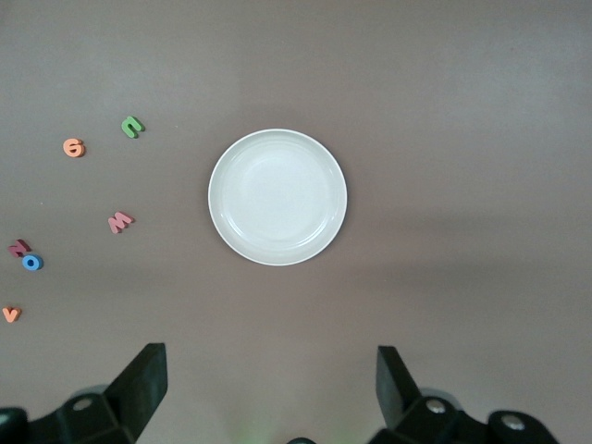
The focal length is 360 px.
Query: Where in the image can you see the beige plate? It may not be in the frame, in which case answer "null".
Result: [278, 197]
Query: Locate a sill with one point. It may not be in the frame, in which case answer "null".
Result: null
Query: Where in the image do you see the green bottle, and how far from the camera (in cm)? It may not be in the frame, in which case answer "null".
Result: null
